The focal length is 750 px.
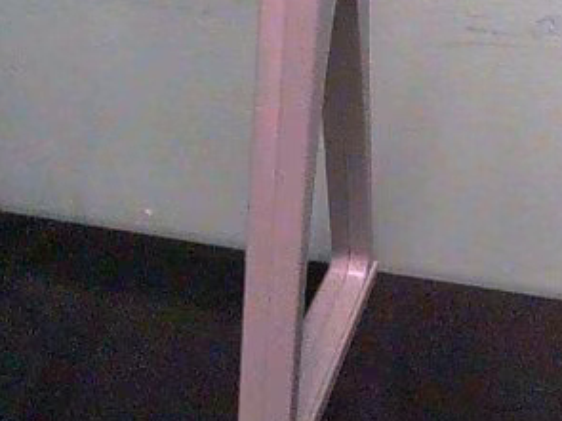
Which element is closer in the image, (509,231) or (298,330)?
(298,330)

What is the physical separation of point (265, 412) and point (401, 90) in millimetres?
188

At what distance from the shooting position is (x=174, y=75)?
439mm

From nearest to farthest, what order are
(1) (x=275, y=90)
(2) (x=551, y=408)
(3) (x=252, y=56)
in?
(1) (x=275, y=90), (2) (x=551, y=408), (3) (x=252, y=56)

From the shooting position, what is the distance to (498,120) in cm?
38.7

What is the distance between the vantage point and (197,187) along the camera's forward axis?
1.545ft

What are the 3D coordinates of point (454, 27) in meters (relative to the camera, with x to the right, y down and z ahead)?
(0.088, -0.092, 0.372)

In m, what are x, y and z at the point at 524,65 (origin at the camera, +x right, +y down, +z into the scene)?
(0.124, -0.074, 0.370)

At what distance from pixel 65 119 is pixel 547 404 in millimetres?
323

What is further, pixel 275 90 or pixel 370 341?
pixel 370 341

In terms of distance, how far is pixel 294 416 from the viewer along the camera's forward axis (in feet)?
0.979

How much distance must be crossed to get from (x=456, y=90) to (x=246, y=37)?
117 millimetres

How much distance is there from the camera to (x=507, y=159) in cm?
39.4

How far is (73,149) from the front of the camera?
484 millimetres

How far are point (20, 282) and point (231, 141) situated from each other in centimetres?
14.2

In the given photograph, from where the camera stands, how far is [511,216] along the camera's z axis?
40.8 cm

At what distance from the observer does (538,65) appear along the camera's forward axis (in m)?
0.368

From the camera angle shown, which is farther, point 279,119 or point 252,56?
point 252,56

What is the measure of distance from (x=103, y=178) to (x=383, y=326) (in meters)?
0.205

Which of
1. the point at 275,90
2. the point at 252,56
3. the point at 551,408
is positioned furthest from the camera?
the point at 252,56

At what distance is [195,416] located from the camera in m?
0.346

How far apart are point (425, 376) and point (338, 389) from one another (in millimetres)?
44

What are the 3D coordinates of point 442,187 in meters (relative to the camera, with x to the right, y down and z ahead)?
(0.091, -0.013, 0.412)
